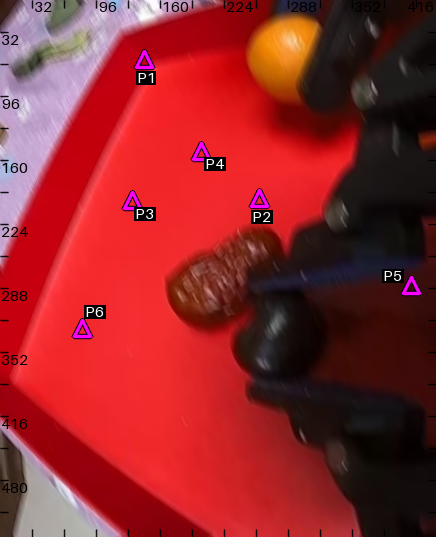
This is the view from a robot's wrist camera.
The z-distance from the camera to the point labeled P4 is 19 centimetres.
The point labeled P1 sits 24 centimetres from the camera.
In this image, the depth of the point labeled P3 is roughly 21 centimetres.
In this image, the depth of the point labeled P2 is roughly 16 centimetres.
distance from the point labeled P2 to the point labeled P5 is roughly 7 centimetres
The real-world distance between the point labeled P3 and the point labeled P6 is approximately 7 centimetres.
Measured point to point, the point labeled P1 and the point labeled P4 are 11 centimetres apart.
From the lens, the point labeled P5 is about 12 centimetres away.
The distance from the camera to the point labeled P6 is 19 centimetres.
